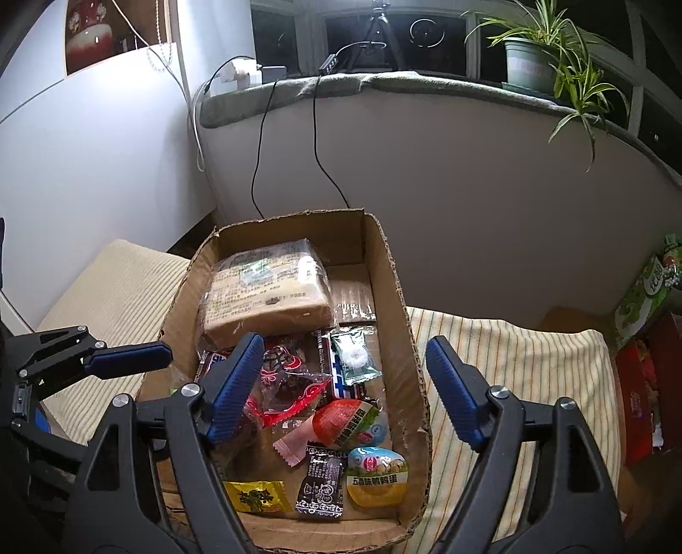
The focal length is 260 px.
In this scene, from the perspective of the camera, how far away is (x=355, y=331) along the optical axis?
0.208m

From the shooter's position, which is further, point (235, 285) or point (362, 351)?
point (235, 285)

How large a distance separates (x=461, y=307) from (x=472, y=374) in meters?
0.585

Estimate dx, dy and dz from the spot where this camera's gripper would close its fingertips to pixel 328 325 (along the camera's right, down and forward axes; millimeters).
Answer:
(-12, 8, 75)

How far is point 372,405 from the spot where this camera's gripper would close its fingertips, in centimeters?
5.1

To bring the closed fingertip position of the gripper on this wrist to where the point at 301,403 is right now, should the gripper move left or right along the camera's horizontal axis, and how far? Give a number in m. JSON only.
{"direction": "left", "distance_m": 0.027}

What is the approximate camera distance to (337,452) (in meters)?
0.138

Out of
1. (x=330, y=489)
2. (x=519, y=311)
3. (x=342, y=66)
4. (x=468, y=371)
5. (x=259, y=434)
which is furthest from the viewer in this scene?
(x=519, y=311)

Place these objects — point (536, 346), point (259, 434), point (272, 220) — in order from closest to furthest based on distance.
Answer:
point (259, 434) → point (536, 346) → point (272, 220)

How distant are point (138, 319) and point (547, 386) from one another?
43.1 centimetres

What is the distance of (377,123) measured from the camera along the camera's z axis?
0.405 m

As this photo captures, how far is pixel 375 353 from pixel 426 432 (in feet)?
0.329

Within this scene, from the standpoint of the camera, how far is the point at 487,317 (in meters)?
0.596

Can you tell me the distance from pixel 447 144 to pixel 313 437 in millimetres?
447

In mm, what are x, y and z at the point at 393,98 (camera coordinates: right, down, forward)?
(84, -285, 365)

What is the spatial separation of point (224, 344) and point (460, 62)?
125.9 cm

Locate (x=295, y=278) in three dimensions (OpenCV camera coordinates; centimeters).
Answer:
(-3.9, 0.8, 21.0)

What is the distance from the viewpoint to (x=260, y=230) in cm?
25.9

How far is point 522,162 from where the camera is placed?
345mm

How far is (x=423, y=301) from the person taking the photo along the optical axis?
25.26 inches

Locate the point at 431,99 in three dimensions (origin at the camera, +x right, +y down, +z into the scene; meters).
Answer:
(0.143, -0.276, 0.345)

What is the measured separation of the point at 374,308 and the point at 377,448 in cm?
12.5

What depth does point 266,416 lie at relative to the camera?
13.7cm

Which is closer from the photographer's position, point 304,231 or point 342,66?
point 304,231

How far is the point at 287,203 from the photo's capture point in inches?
23.17

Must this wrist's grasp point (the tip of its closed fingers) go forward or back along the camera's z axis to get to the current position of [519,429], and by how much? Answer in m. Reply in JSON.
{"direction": "back", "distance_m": 0.078}

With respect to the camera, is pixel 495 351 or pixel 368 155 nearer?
pixel 495 351
